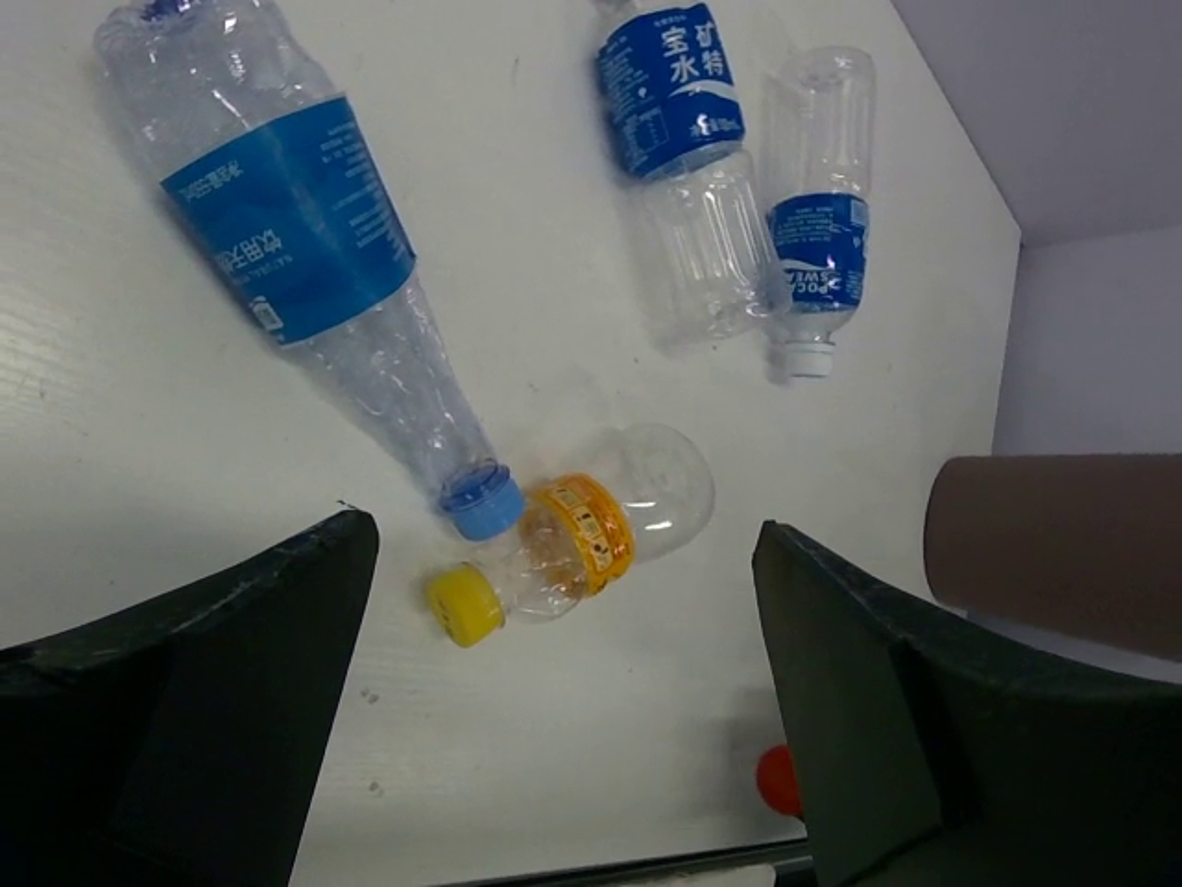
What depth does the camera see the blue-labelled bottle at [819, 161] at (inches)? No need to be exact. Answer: Roughly 18 in from the viewpoint.
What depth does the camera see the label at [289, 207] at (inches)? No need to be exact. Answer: Roughly 9 in from the viewpoint.
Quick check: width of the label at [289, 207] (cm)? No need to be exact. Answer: About 6 cm, judging by the image.
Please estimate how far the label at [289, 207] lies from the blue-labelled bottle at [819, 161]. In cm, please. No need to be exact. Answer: Around 35 cm, point to point.
